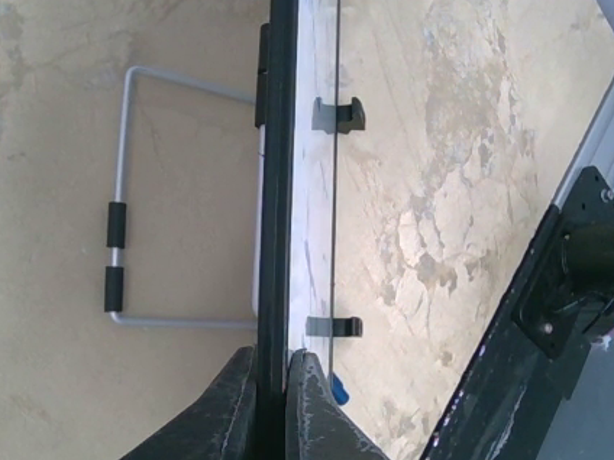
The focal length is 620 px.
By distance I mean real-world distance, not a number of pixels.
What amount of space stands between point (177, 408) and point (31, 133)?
0.179 metres

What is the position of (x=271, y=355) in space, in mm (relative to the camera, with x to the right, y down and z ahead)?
(-7, 24, 116)

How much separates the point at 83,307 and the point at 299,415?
27.9 centimetres

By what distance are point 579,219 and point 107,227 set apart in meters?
0.463

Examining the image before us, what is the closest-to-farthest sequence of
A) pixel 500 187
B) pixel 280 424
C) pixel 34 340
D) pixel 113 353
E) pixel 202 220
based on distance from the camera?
pixel 280 424
pixel 34 340
pixel 113 353
pixel 202 220
pixel 500 187

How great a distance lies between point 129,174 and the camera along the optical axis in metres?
0.372

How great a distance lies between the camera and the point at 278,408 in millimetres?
112

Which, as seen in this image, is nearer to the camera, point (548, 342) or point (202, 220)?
point (202, 220)

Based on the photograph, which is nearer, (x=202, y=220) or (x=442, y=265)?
(x=202, y=220)

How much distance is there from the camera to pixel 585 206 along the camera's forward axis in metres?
0.627

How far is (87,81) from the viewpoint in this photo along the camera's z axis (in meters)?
0.364

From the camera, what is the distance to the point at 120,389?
354mm

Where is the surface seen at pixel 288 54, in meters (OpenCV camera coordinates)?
(-0.004, -0.036, 0.128)

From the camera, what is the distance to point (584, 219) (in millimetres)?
620

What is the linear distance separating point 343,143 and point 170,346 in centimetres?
19.7

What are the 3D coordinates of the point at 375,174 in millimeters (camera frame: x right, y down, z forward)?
(53, -42, 482)

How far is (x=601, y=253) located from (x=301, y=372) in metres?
0.502

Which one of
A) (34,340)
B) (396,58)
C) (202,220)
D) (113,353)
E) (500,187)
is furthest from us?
(500,187)

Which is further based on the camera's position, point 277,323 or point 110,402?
point 110,402

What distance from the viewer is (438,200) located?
51.9cm

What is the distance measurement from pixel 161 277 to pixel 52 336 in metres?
0.071

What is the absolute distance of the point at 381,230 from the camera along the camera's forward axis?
0.479 metres

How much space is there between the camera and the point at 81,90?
362 mm
